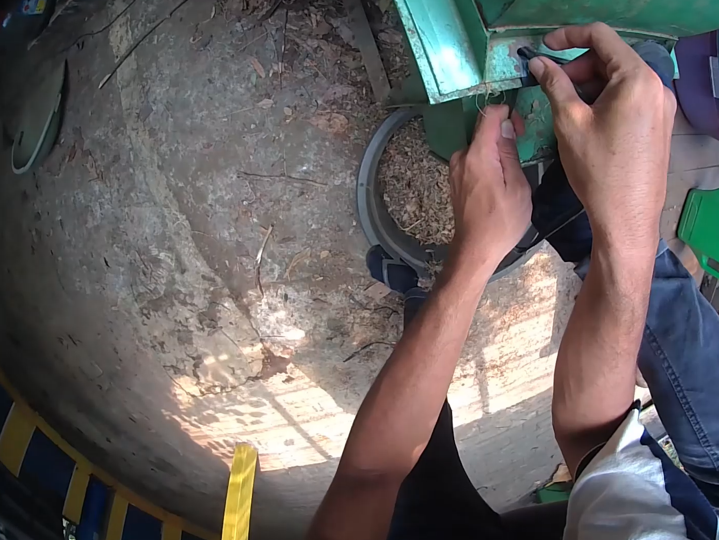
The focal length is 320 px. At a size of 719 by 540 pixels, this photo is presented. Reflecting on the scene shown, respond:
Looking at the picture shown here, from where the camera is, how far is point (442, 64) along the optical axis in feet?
0.586

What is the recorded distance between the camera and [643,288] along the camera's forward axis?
0.135 metres

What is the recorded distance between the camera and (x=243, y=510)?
1.252 m

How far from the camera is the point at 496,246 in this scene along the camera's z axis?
245 mm

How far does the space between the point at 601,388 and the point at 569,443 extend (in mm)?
112

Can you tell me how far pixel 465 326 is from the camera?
0.891 ft

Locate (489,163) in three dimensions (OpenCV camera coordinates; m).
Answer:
(0.100, -0.085, 0.224)

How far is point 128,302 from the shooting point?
1.124 metres

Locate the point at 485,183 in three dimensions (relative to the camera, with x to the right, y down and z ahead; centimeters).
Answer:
(9.7, -6.9, 22.8)

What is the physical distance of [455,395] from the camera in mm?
1460

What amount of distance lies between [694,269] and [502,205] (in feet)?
3.914

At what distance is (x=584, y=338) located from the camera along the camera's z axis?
19.2 cm

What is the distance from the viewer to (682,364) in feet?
0.522

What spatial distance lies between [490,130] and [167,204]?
1.074 m

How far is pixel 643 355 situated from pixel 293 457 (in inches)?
78.55

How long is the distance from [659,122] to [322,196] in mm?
916

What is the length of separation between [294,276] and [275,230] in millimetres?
181

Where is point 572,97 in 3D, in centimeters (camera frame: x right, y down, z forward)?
(12.1, -10.5, 13.6)
